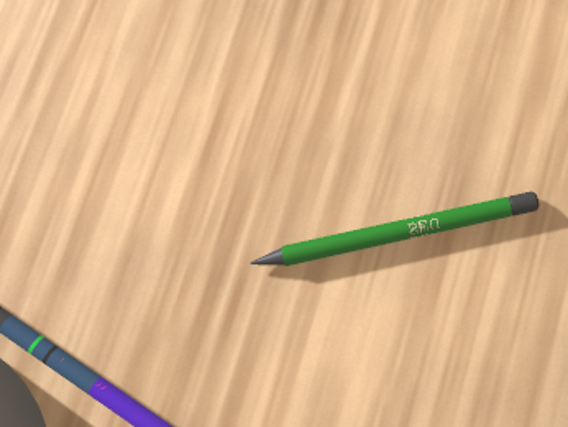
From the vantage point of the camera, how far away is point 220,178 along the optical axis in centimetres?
31.4

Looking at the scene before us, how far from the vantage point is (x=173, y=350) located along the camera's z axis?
0.307 metres

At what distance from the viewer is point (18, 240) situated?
12.46 inches

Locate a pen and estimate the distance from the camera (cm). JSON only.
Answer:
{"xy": [401, 230], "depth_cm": 29.8}

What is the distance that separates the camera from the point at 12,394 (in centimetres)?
29.4

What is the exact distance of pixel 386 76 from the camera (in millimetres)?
314

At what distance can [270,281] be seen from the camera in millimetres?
308

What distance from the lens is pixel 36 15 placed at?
328 millimetres
